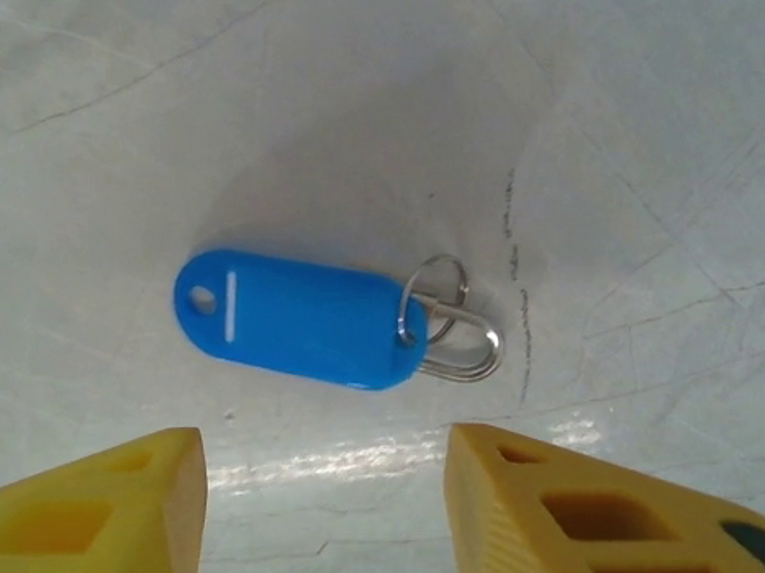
Depth of the small blue plastic key tag at pixel x=297, y=320 from the viewer, in metres? A rough figure will do. Number only. Answer: 0.12
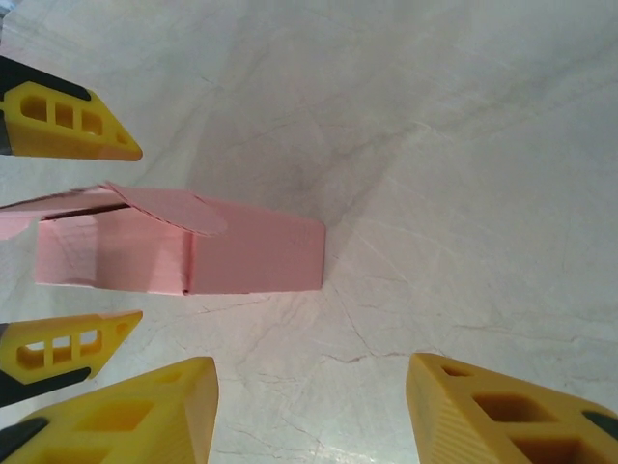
Depth of the box at pixel x=241, y=255 from the viewer, in metres? A rough figure will do. Number only. Answer: 0.18
